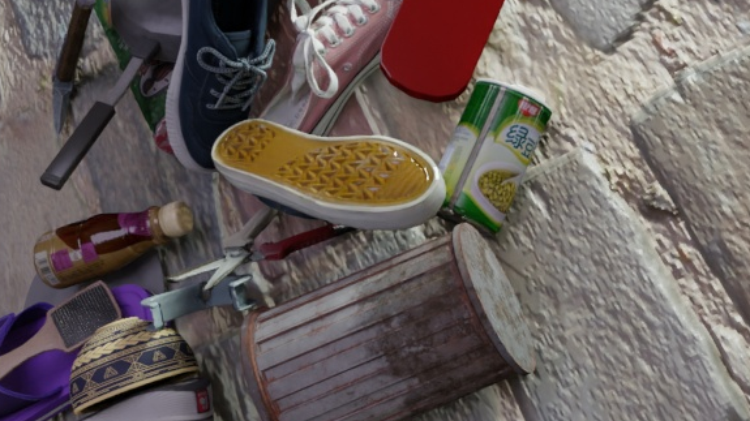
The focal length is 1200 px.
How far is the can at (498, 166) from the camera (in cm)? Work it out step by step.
Edge pixels: (519, 87), (461, 221)
Actual span across the line of sight ≈ 12.1 cm
Apparent span = √((519 − 461)² + (221 − 87)²) = 146 px
Distance from the camera = focal length × actual span ÷ apparent span = 1200 × 12.1 ÷ 146 = 99.5 cm
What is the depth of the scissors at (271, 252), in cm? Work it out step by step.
Edge pixels: (168, 281), (352, 228)
Actual span across the line of sight ≈ 16.7 cm
Apparent span = √((352 − 168)² + (281 − 228)²) = 191 px
Distance from the camera = focal length × actual span ÷ apparent span = 1200 × 16.7 ÷ 191 = 104.9 cm
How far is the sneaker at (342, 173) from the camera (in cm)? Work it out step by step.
Edge pixels: (212, 161), (445, 192)
Actual span across the line of sight ≈ 20.1 cm
Apparent span = √((445 − 212)² + (192 − 161)²) = 235 px
Distance from the camera = focal length × actual span ÷ apparent span = 1200 × 20.1 ÷ 235 = 102.6 cm
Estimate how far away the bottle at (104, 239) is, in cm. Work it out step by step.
Edge pixels: (34, 267), (192, 215)
Actual span across the line of sight ≈ 16.2 cm
Apparent span = √((192 − 34)² + (267 − 215)²) = 166 px
Distance from the camera = focal length × actual span ÷ apparent span = 1200 × 16.2 ÷ 166 = 117.1 cm
